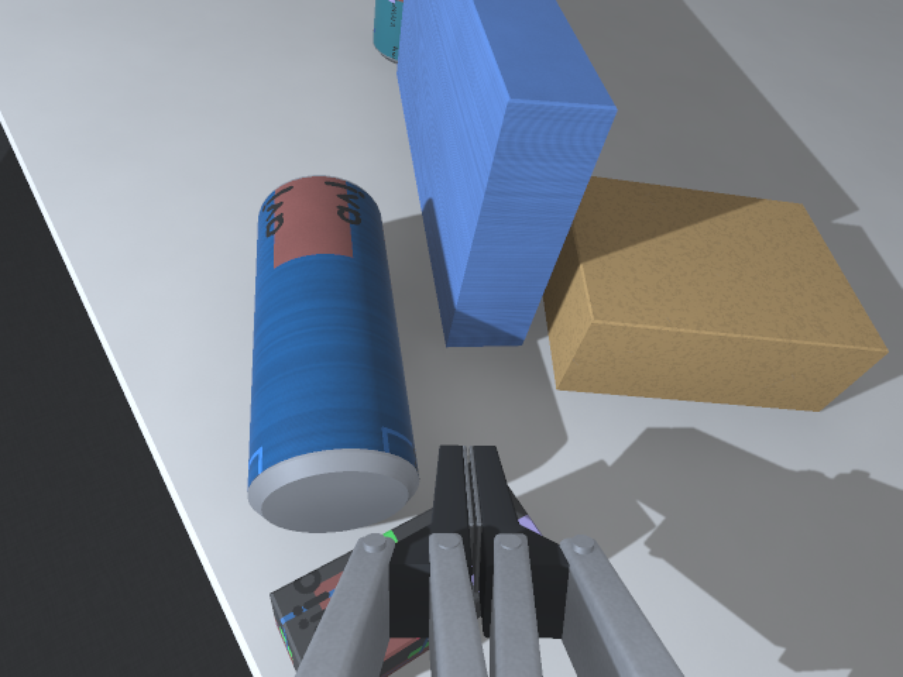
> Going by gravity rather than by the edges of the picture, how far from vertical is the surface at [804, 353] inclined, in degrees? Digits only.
0
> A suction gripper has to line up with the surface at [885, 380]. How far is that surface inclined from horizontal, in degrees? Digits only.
0
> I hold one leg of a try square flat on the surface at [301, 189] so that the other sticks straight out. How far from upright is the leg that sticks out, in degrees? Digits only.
18
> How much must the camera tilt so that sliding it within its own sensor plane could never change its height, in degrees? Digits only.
40
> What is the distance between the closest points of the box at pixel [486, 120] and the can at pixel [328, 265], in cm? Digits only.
2.5
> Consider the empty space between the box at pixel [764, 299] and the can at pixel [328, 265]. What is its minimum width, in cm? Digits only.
7.0
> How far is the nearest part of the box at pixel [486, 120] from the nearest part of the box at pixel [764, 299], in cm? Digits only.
1.3
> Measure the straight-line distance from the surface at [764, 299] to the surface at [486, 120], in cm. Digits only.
14.0
